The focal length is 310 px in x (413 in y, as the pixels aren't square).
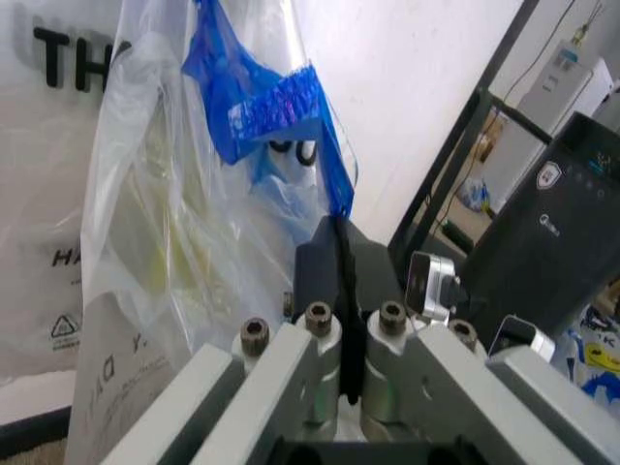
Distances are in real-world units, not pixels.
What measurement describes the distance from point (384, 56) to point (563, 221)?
0.470 metres

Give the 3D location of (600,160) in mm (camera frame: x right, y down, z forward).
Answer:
(533, -100, 570)

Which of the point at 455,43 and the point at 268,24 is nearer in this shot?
the point at 268,24

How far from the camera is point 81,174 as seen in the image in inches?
10.20

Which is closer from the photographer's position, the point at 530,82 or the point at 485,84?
the point at 485,84

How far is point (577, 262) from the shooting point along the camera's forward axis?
0.609 metres

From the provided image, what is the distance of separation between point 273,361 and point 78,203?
0.277m

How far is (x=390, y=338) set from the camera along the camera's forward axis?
0.086 m

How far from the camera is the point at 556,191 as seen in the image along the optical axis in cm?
61.5

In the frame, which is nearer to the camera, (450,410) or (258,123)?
(450,410)

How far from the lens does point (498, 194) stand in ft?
7.385

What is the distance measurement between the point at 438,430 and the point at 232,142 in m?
0.120

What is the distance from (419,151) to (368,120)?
173mm

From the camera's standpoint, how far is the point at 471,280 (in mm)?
752

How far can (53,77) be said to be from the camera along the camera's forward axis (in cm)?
21.4

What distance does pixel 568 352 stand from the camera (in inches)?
24.65

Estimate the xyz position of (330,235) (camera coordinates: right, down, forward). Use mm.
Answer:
(9, 1, 129)

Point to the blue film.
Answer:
[262, 108]
